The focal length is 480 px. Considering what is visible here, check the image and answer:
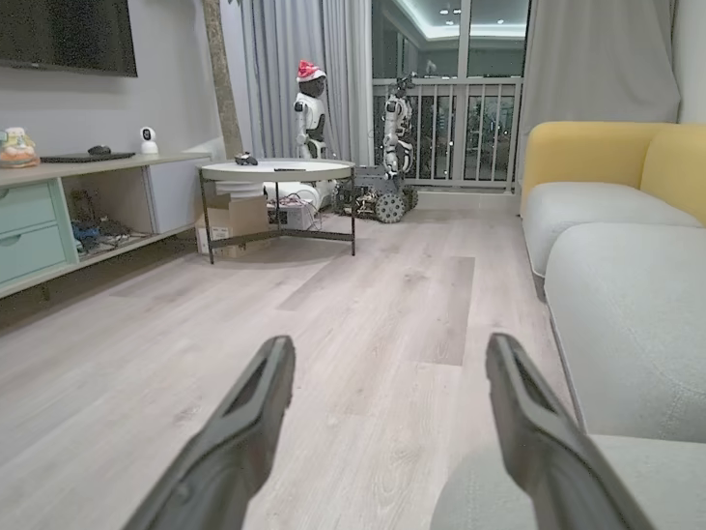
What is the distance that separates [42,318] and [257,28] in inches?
103.58

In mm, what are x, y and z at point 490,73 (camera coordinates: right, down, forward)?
(1084, -1498, 3755)

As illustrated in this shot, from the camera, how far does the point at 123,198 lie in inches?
90.23

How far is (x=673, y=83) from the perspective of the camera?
2.894m

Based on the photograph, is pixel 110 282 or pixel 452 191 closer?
pixel 110 282

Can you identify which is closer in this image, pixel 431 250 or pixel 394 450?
pixel 394 450

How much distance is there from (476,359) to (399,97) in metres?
2.413

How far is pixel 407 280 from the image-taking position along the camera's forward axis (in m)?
2.126

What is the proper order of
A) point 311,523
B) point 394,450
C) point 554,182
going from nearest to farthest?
point 311,523
point 394,450
point 554,182

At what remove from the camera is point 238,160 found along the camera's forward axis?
8.649 ft

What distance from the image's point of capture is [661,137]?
2.297 m

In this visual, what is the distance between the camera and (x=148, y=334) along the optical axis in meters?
1.674

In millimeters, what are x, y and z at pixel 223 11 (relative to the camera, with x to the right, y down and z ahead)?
(-818, -1612, 3147)

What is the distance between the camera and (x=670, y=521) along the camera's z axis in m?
0.369

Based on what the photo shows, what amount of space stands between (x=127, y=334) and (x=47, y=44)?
4.198ft

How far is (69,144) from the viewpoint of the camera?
2249 millimetres

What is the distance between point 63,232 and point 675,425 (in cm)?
195.2

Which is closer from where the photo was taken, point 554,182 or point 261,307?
point 261,307

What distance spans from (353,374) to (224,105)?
2.193m

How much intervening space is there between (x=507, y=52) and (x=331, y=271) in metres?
2.529

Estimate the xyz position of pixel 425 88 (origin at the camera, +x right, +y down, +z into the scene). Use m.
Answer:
(0.589, -1.415, 3.880)

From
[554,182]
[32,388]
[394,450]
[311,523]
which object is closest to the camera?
[311,523]

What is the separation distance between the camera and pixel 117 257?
8.494ft
